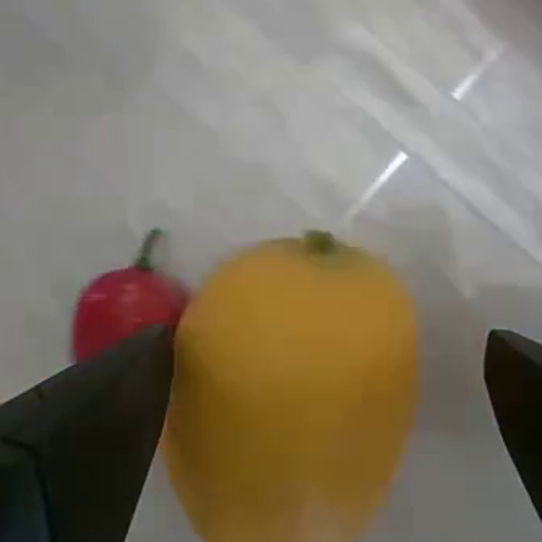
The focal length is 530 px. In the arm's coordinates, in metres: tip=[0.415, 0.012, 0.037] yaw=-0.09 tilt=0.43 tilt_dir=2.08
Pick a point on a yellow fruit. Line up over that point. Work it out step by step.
Yellow fruit: pixel (292, 404)
Spot straight below the gripper: (339, 347)
Gap right in the picture ≈ -0.007 m
Gap up in the picture ≈ -0.011 m
Picture right, in the arm's axes = (cos(yaw), sin(yaw)) = (cos(-0.09), sin(-0.09)) = (0.996, -0.090)
Picture up, in the arm's axes = (-sin(yaw), cos(yaw)) = (0.090, 0.996)
Move = gap right · picture right + gap up · picture up = -0.007 · (0.996, -0.090) + (-0.011) · (0.090, 0.996) = (-0.008, -0.010) m
New position = tip + move = (0.415, 0.012) + (-0.008, -0.010) = (0.407, 0.002) m
Length of the move = √((-0.008)² + (-0.010)²) = 0.013 m
Already lined up (within 0.02 m)? 0.013 < 0.02, so yes
